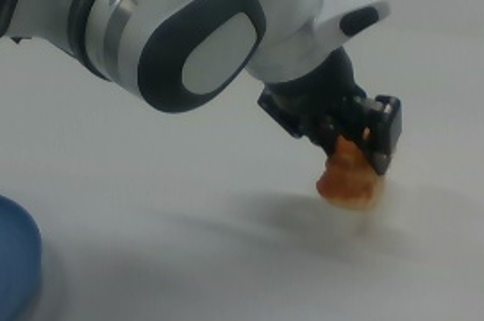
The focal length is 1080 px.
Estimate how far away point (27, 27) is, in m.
0.84
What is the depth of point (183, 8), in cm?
77.8
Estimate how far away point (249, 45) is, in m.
0.80
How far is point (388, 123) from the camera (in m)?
0.92
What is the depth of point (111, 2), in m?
0.81
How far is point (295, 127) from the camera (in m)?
1.01
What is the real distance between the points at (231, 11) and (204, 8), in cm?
2.0
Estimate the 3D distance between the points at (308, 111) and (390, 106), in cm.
7.1
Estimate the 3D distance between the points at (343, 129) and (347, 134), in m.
0.008
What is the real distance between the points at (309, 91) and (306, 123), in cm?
8.6
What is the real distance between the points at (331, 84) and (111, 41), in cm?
20.9
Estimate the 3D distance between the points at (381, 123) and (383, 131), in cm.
1.4
